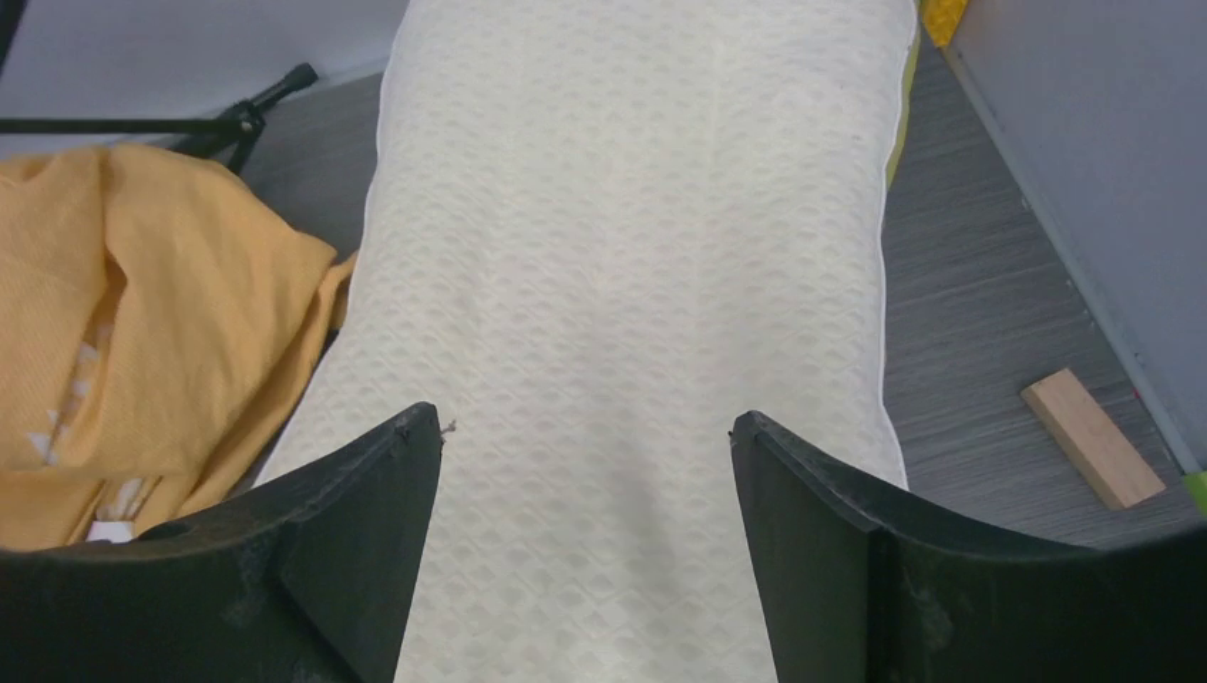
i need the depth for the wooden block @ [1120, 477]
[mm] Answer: 322 millimetres
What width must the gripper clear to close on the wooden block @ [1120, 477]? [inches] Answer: 1.1 inches
